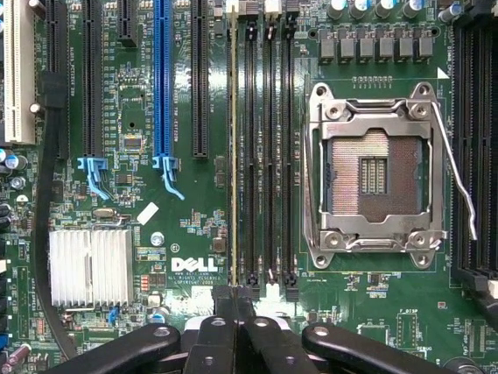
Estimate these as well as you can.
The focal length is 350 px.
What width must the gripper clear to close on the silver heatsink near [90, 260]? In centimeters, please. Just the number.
4.5
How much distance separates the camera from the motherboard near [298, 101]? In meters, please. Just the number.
0.193
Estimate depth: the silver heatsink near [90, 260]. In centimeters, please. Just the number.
19.2
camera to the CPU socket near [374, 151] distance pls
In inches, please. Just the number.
7.4
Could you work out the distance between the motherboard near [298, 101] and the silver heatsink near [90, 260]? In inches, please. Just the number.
5.8
